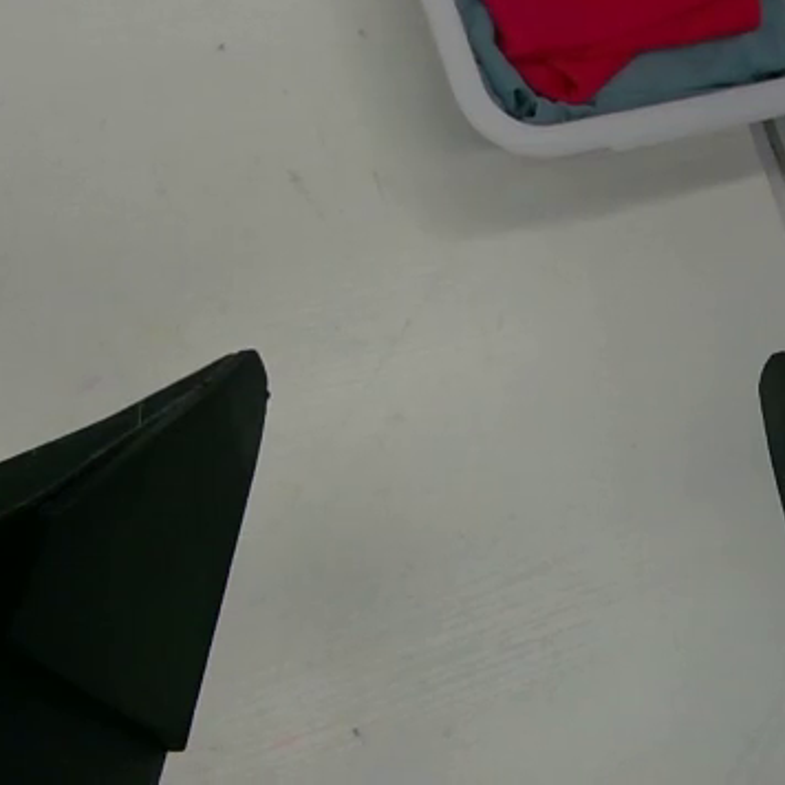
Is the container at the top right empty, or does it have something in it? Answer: It has something in it
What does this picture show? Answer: A dark gripper with its jaws apart is above a scuffed white surface, with a white container holding red and grey-blue fabric at the top right.
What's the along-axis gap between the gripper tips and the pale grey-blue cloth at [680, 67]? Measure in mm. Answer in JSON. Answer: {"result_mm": 322}
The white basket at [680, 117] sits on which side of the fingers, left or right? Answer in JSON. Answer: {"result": "right"}
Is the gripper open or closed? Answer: Open
